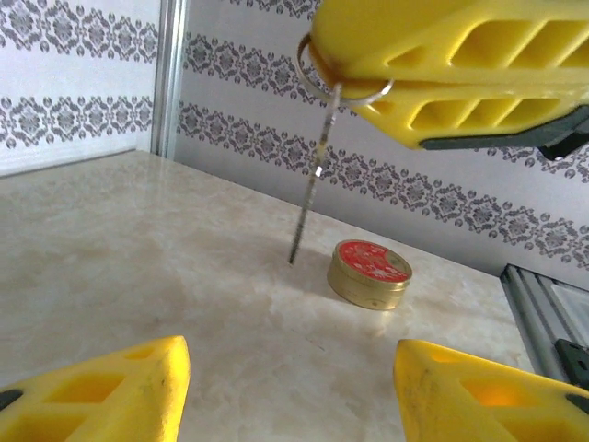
So how far away from us is pixel (131, 56) in this picture? Round it.
Answer:
about 0.66m
Pixel (86, 199) — depth? Round it.
Answer:
about 0.50m
Measure how much further back pixel (27, 157) is relative to pixel (402, 271). Round it.
Answer:
about 0.10m
Pixel (369, 71) or pixel (287, 72), farther from camera?
Answer:
pixel (287, 72)
How far from the camera would you say pixel (305, 97) is? Round it.
Answer:
about 0.67m
